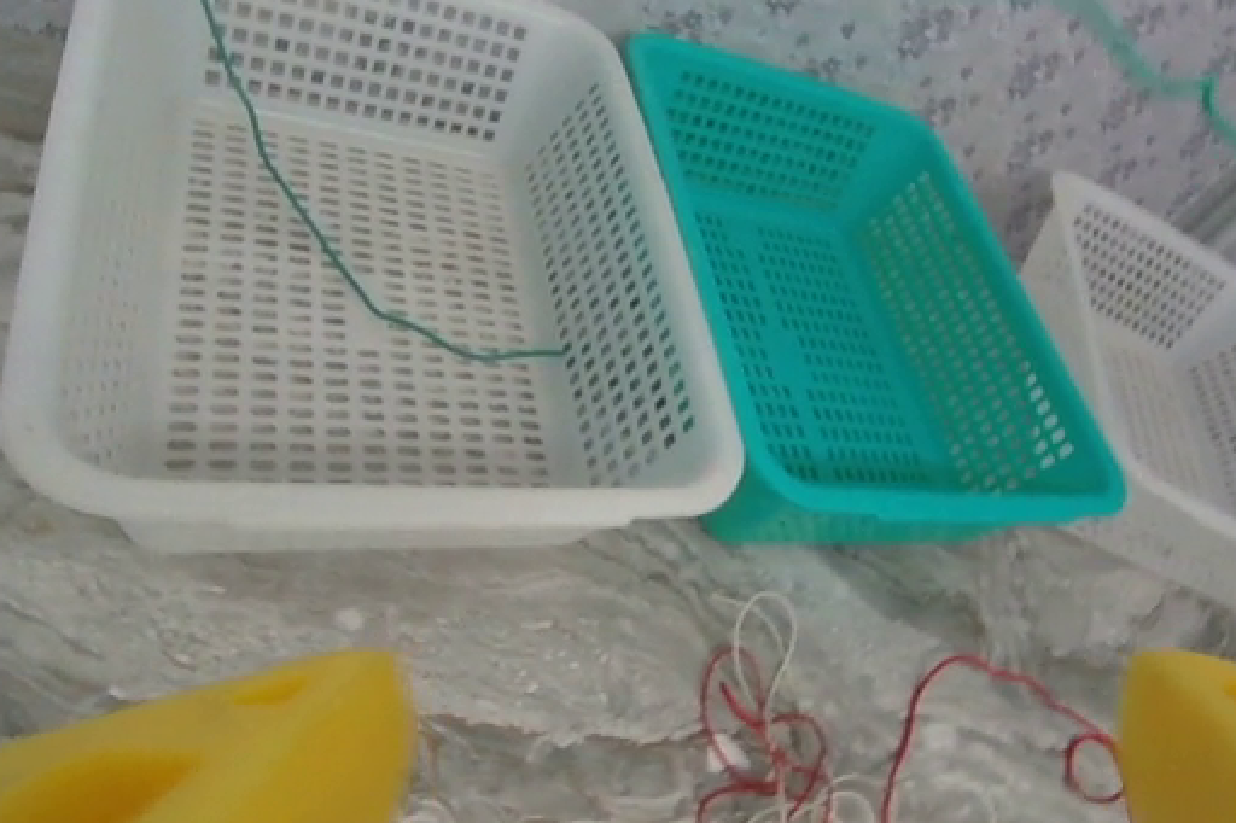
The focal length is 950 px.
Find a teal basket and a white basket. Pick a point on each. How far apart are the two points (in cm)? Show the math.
Teal basket: pixel (911, 409), depth ≈ 66.3 cm
White basket: pixel (201, 389), depth ≈ 42.0 cm
Offset in the image plane ≈ 35.9 cm
Depth offset = 66.3 − 42.0 = 24.3 cm
Distance = √(offset in the image plane² + depth offset²) = √(35.9² + 24.3²) = 43.4 cm
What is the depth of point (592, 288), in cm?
51.8
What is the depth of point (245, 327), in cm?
45.0
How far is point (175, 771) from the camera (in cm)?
7.0
